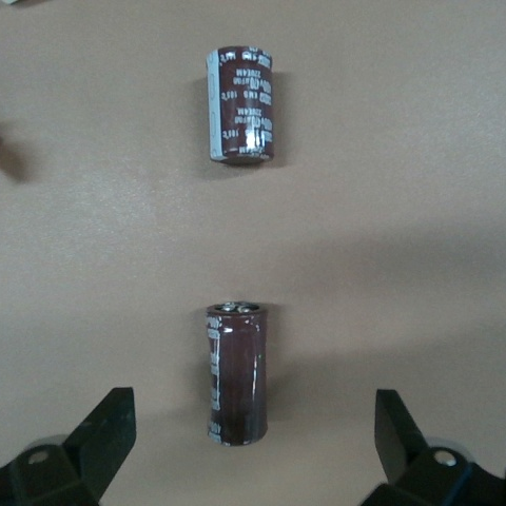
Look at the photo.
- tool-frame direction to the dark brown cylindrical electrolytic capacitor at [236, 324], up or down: up
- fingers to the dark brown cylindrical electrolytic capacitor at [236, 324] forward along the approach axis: 2 centimeters
